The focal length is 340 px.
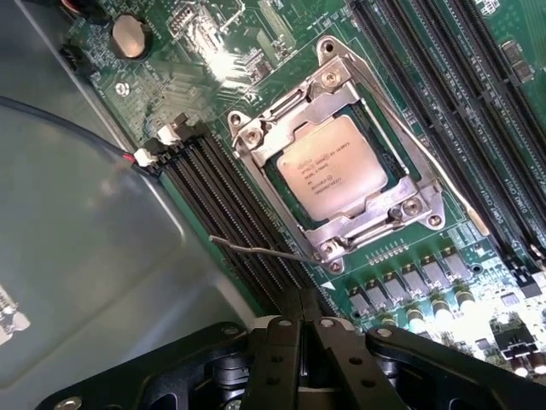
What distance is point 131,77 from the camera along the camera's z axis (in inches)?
7.32

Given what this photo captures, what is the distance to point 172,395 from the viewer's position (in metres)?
0.087

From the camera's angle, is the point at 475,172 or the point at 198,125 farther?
the point at 198,125

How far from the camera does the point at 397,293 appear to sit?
17.4cm

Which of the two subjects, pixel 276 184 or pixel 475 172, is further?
pixel 276 184

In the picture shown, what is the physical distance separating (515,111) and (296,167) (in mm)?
95

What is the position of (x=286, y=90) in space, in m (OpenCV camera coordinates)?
(0.007, -0.058, 0.163)

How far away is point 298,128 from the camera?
16.1cm

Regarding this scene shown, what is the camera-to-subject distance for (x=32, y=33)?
181 millimetres

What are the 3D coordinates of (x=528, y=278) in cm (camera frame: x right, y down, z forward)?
(11.0, 3.0, 14.3)

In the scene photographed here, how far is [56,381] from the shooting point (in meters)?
0.114

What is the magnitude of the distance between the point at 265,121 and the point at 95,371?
0.422 ft

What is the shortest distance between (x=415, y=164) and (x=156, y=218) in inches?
5.48

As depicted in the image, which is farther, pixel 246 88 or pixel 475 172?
pixel 246 88

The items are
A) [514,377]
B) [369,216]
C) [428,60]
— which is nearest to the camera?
[514,377]

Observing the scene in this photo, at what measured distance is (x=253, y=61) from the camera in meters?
0.163

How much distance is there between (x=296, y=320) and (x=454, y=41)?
4.96 inches

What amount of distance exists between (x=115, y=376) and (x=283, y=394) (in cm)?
4.1

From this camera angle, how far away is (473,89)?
138 mm

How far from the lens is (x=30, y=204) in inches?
5.37

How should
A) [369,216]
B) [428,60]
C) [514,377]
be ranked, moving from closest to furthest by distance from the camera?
[514,377] → [428,60] → [369,216]

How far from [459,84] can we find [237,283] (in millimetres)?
158

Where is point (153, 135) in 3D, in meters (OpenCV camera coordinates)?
(-0.069, -0.043, 0.195)
